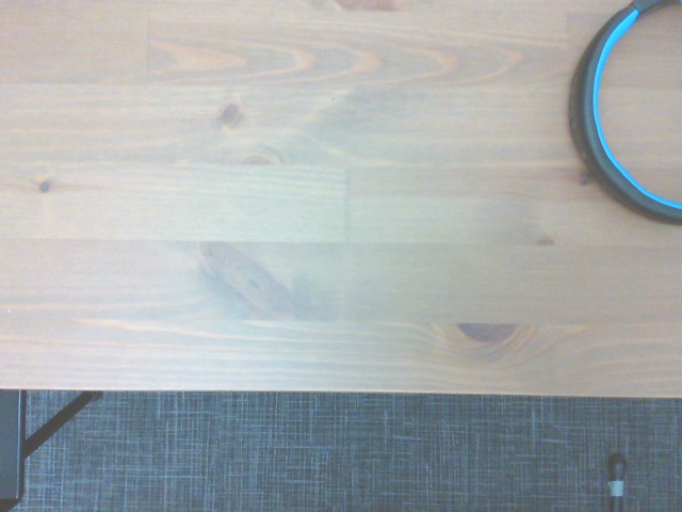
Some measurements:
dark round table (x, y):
dark round table not found
